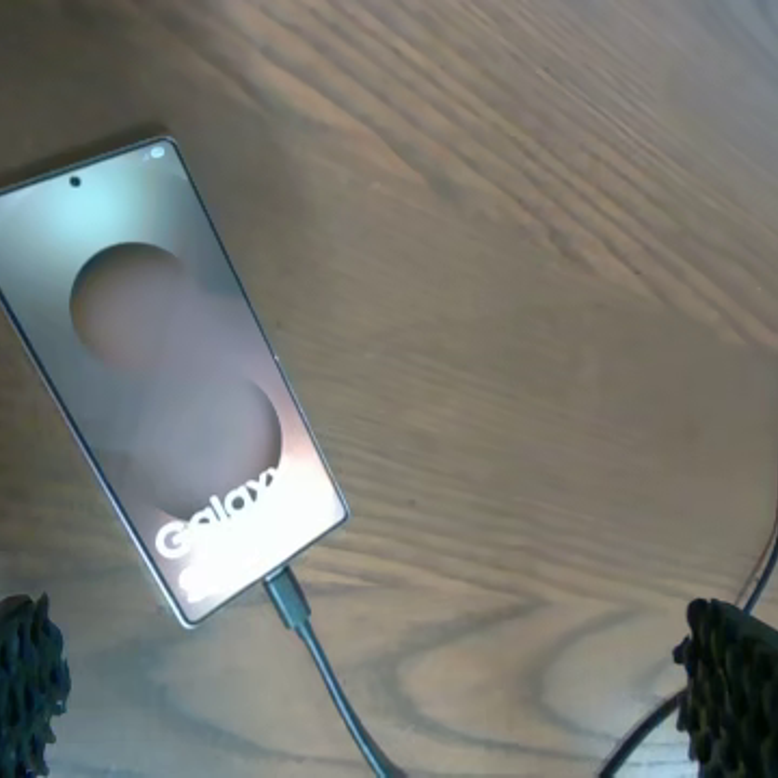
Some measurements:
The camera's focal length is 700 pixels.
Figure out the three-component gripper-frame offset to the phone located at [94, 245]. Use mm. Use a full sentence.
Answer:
To land the fingertips on the phone, translate the gripper 99 millimeters to the left, 12 millimeters up and 164 millimeters forward.
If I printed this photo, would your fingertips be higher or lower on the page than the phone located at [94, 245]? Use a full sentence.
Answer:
In the photo, the fingertips appear lower than the phone located at [94, 245].
